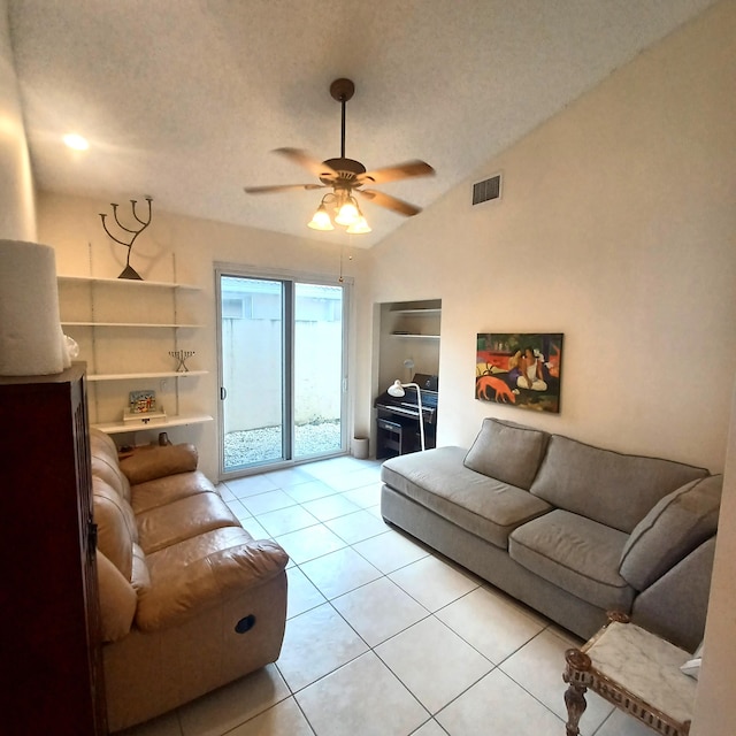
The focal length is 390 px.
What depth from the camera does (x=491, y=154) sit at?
3.27m

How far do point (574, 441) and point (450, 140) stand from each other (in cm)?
246

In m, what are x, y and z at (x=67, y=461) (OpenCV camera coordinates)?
(-0.63, 0.20, 0.82)

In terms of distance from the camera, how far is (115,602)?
4.63 feet

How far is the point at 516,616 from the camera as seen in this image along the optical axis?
7.52 feet

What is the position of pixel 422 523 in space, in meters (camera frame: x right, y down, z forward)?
(0.42, 1.20, 2.98)

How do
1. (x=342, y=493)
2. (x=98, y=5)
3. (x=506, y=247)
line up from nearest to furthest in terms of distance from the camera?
(x=98, y=5)
(x=506, y=247)
(x=342, y=493)

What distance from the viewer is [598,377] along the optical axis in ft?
9.15

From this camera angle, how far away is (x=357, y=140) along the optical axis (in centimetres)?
288

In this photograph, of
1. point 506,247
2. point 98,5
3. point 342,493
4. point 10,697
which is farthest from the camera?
point 342,493

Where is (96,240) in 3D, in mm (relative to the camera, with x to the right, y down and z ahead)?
(-2306, -1077, 3287)

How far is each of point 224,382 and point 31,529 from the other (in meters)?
3.44

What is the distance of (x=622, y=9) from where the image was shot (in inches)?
83.7

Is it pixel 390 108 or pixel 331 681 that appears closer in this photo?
pixel 331 681

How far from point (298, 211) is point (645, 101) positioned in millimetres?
2824

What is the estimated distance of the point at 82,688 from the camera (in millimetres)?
878

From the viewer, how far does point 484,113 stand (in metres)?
2.77

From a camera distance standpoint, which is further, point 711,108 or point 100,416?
point 100,416

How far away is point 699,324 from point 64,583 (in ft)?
10.2

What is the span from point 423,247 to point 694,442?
111 inches

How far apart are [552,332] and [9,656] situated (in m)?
3.23

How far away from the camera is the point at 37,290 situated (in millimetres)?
908
